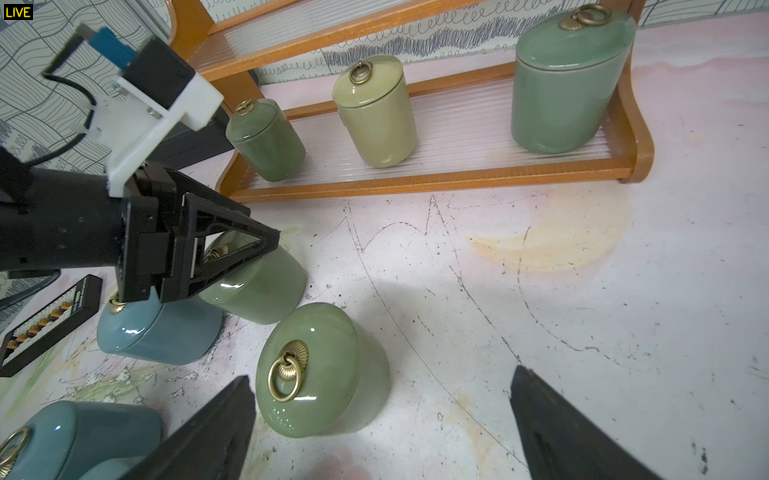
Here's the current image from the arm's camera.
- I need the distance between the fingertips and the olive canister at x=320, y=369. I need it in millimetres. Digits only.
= 77
